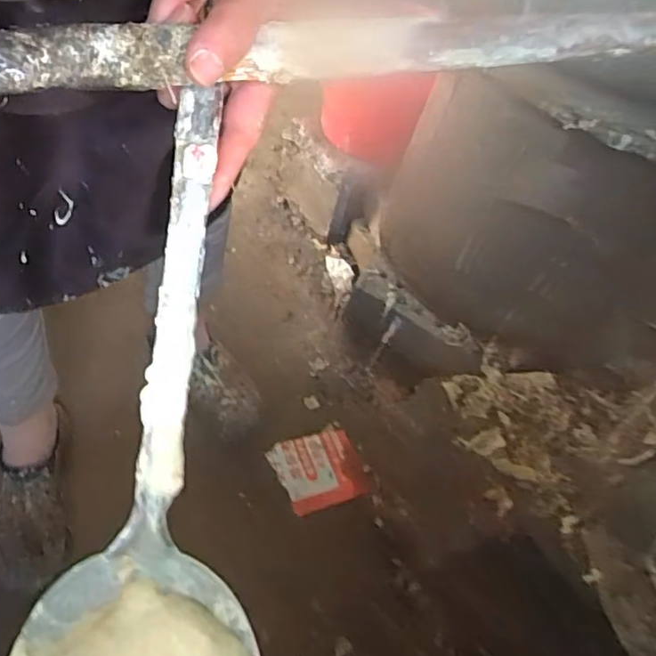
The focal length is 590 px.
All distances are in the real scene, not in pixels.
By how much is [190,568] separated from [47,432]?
60.2 cm

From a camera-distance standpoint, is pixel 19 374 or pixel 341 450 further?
pixel 341 450

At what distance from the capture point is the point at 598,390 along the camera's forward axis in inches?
33.52

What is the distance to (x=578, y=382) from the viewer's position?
87.0 centimetres

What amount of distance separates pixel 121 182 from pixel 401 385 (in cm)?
64.0

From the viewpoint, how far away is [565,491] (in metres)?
0.68

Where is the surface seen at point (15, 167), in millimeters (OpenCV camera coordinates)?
(-268, -135, 447)

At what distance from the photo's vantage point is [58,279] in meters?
0.55

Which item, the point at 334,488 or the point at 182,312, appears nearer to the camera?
the point at 182,312

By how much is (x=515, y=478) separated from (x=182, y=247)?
609mm

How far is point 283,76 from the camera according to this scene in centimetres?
24.0

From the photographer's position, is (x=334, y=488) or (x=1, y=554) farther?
(x=334, y=488)

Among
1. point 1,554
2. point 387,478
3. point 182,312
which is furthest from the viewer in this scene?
point 387,478

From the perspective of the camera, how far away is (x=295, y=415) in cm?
98.7

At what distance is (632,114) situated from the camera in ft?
1.90

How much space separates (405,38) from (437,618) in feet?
2.54

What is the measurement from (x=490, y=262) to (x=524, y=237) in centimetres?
5.6

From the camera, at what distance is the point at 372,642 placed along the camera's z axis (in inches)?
32.98

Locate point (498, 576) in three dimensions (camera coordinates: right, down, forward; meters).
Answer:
(0.211, 0.309, 0.927)

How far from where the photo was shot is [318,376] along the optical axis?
1.03 meters

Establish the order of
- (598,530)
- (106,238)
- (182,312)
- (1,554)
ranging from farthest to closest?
(1,554) → (598,530) → (106,238) → (182,312)

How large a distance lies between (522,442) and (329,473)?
0.891 feet

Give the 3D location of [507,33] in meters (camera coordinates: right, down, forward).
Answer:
(0.084, -0.141, 0.271)
